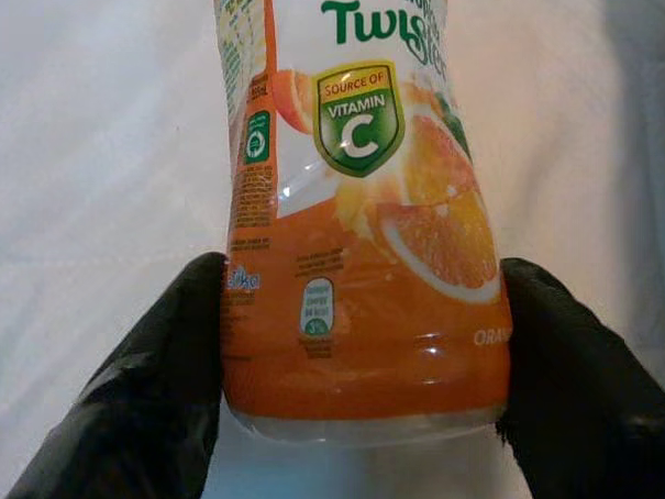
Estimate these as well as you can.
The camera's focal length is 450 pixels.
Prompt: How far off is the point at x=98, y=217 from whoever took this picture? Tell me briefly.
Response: The point at x=98, y=217 is at a depth of 4.7 in.

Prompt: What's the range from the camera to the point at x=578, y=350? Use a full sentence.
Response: Looking through the camera, the point at x=578, y=350 is about 2.6 in away.

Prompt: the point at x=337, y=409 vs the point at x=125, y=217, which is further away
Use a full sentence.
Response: Looking at the point at x=337, y=409 and the point at x=125, y=217, the one further back is the point at x=125, y=217.

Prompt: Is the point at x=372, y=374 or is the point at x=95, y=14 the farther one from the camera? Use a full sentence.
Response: Between the point at x=372, y=374 and the point at x=95, y=14, the object deeper in the scene is the point at x=95, y=14.

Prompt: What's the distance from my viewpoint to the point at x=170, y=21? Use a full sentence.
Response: The estimated depth of the point at x=170, y=21 from the camera is 5.3 in.

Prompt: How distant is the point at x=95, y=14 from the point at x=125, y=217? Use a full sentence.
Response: The real-world distance between the point at x=125, y=217 and the point at x=95, y=14 is approximately 2.7 in.

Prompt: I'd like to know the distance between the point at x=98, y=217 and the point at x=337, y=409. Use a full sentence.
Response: As the crow flies, the point at x=98, y=217 to the point at x=337, y=409 is 3.5 in.

